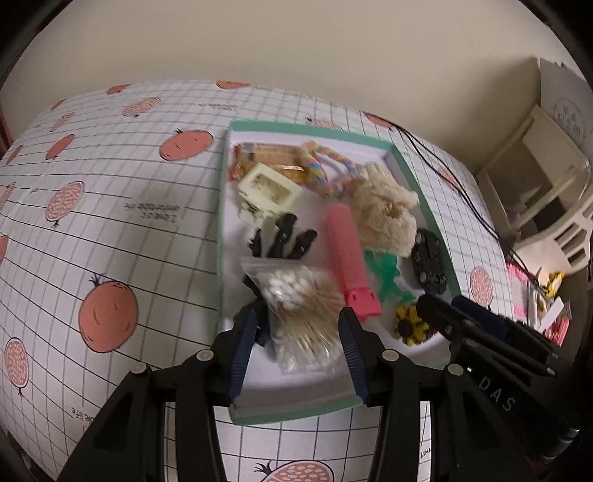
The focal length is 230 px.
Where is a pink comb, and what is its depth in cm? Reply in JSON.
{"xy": [348, 265], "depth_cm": 18.1}
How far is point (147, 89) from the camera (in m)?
0.294
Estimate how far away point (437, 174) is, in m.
0.343
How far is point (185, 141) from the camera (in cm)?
24.2
